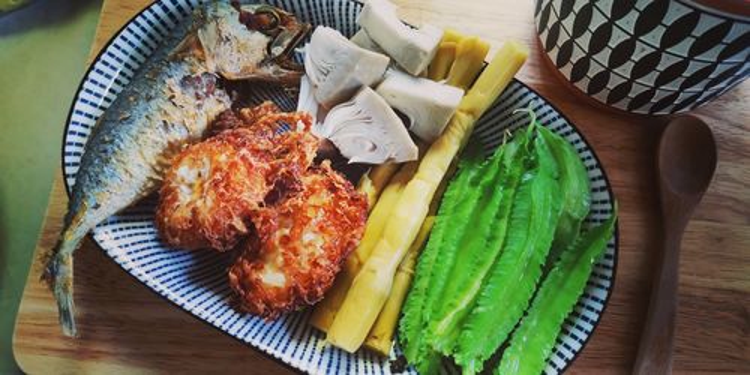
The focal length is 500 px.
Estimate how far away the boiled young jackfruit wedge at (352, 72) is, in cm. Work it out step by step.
Opposite edges: (305, 46), (377, 82)
Real size: about 3.9 cm
Apparent size = sqrt((377 - 305)^2 + (82 - 46)^2) = 80 px
Depth = focal length * real size / apparent size = 500 * 3.9 / 80 = 24.4 cm
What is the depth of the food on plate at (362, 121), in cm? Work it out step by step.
Opposite edges: (358, 93), (414, 160)
Real size: about 4.3 cm
Apparent size = sqrt((414 - 358)^2 + (160 - 93)^2) = 87 px
Depth = focal length * real size / apparent size = 500 * 4.3 / 87 = 24.7 cm
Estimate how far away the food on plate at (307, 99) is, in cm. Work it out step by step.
Opposite edges: (303, 75), (315, 123)
Real size: about 2.5 cm
Apparent size = sqrt((315 - 303)^2 + (123 - 75)^2) = 49 px
Depth = focal length * real size / apparent size = 500 * 2.5 / 49 = 25.5 cm
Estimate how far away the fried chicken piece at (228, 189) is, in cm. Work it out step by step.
Opposite edges: (299, 112), (169, 244)
Real size: about 8.3 cm
Apparent size = sqrt((299 - 169)^2 + (244 - 112)^2) = 185 px
Depth = focal length * real size / apparent size = 500 * 8.3 / 185 = 22.4 cm
